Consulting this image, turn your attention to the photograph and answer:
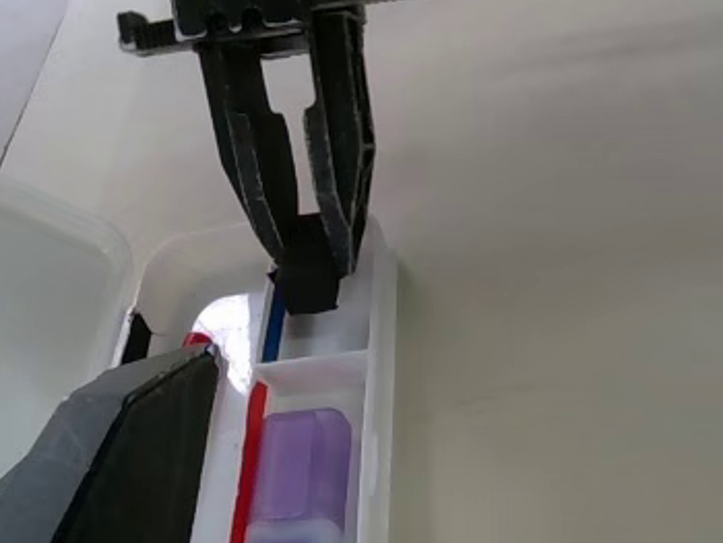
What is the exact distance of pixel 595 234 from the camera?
0.850 ft

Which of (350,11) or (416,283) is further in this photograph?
(416,283)

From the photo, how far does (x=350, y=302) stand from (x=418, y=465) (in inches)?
2.50

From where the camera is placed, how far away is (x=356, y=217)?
24.4cm

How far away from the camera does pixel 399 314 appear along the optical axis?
0.261 m

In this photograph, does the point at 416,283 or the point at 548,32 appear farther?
the point at 548,32

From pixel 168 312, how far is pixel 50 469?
221 mm

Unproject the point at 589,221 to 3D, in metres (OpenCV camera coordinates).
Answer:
(0.074, -0.016, 0.263)

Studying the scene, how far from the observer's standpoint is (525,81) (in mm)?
320

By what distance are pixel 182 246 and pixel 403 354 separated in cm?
10.4

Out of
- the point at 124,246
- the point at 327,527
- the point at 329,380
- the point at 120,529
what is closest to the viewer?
the point at 120,529

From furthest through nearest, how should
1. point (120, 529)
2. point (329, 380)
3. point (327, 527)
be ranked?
point (329, 380), point (327, 527), point (120, 529)

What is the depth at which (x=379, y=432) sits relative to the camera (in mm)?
234

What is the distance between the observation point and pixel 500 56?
334mm

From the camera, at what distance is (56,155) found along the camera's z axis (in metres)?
0.385

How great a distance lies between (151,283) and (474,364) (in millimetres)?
122

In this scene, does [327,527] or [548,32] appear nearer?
[327,527]

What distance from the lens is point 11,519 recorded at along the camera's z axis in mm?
66

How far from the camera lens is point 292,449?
22.4cm

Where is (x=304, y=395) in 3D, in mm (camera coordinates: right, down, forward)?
(-17, 38, 249)

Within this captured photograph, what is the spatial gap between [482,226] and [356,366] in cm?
6.7

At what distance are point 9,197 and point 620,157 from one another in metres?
0.206

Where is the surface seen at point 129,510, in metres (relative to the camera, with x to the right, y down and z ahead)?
(-0.021, 0.022, 0.076)
